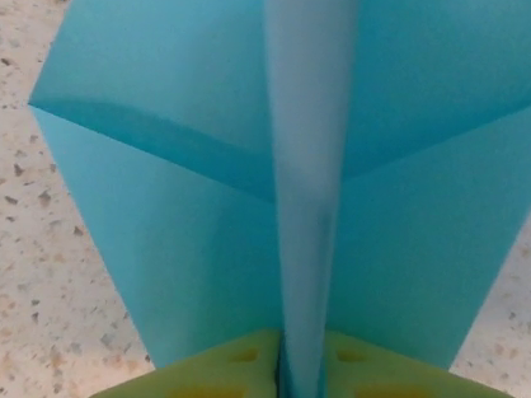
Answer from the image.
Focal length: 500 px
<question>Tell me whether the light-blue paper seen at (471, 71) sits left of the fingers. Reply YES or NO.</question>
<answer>NO</answer>
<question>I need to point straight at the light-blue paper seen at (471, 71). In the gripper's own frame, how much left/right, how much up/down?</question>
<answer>The gripper should go 0.028m to the right and 0.051m up.</answer>
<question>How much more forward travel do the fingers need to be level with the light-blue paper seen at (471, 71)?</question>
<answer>That'd be 0.010m.</answer>
